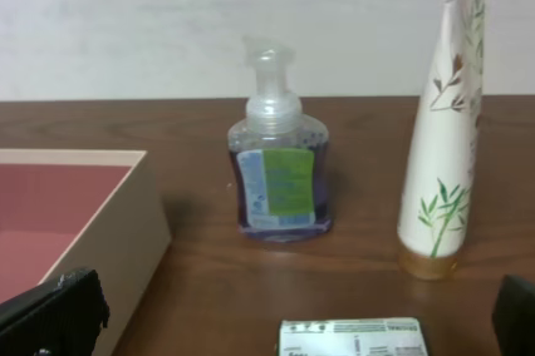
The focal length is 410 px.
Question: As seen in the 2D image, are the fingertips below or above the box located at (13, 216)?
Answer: Below.

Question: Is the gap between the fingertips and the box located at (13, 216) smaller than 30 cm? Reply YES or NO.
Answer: NO.

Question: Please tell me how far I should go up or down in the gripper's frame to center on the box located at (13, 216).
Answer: Down 13.6 cm.

